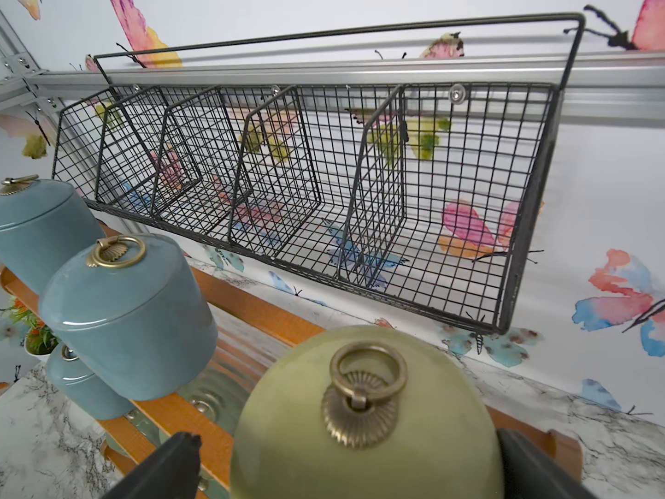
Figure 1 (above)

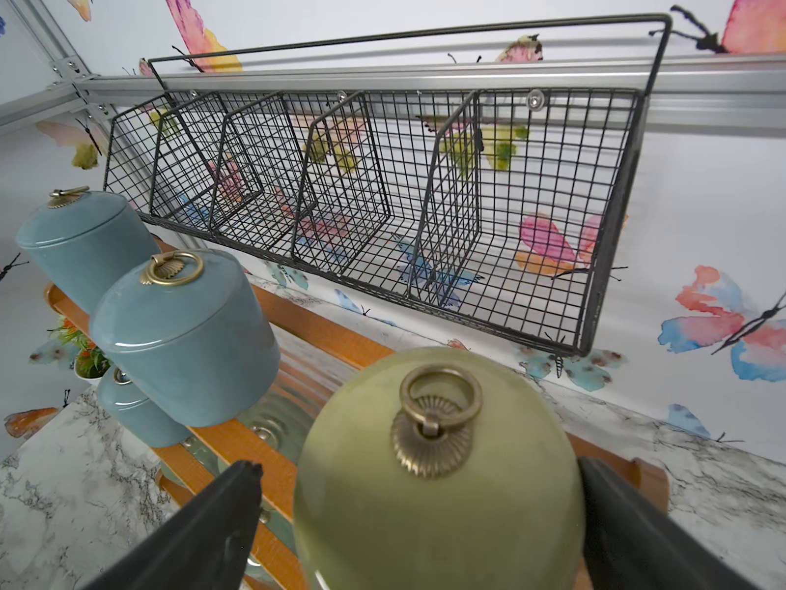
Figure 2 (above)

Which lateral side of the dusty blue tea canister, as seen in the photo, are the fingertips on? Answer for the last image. right
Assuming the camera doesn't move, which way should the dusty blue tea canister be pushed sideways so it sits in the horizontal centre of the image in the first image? right
